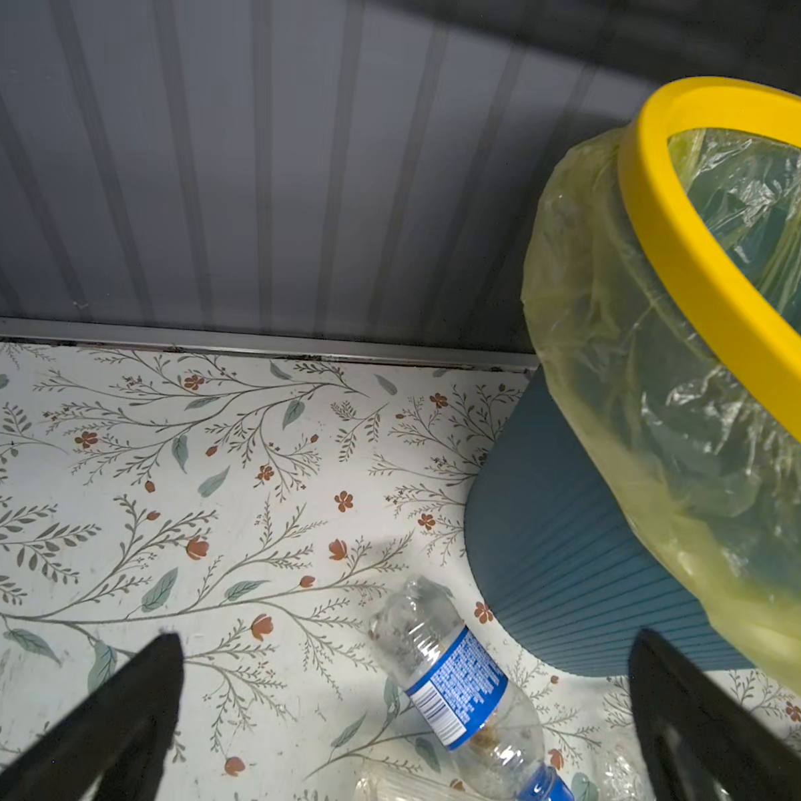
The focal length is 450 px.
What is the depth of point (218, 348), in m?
0.45
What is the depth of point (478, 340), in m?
0.55
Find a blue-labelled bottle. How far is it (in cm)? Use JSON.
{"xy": [476, 710], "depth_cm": 27.3}
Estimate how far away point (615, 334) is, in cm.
15.4
